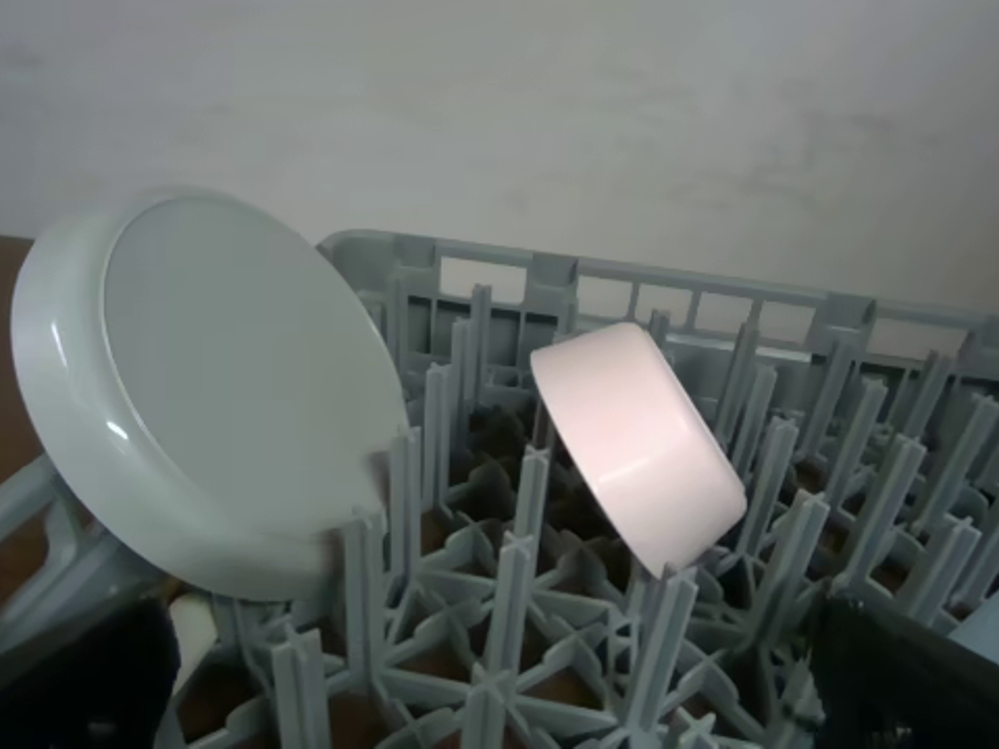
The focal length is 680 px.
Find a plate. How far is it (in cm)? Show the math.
Pixel: (209, 396)
Opposite edges: (27, 257), (377, 508)
Apparent size = √((377 − 27)² + (508 − 257)²) = 431 px
True size ≈ 15.5 cm
Distance from the camera = focal length × true size ÷ apparent size = 680 × 15.5 ÷ 431 = 24.5 cm
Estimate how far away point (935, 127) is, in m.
0.508
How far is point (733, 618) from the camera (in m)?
0.303
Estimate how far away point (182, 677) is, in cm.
24.7
